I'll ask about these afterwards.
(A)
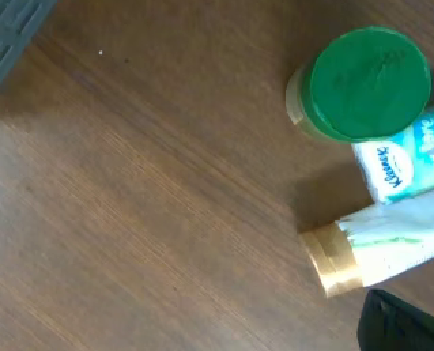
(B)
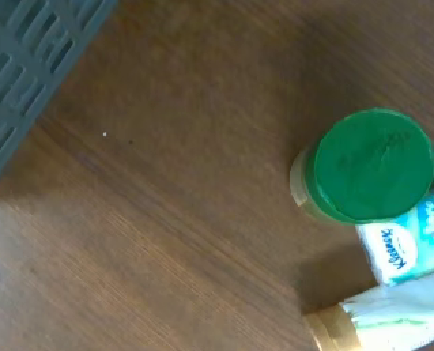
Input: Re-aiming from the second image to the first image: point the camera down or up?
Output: Down
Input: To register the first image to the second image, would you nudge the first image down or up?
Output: Down
